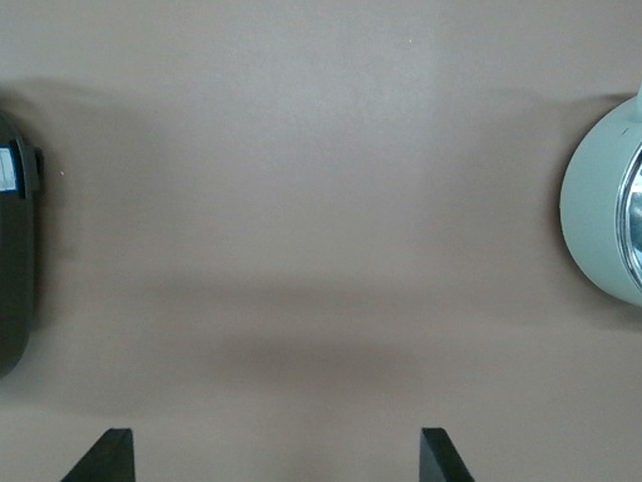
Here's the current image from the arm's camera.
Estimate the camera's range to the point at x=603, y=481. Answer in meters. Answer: The depth is 0.633 meters.
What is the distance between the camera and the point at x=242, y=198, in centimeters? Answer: It's 58.6 centimeters away.
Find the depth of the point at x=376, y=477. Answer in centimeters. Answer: The point at x=376, y=477 sits about 63.5 centimeters away.
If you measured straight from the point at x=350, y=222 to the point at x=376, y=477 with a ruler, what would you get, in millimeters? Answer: roughly 341 millimeters
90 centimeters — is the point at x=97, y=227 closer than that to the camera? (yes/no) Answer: yes
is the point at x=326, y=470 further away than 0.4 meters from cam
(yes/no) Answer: yes
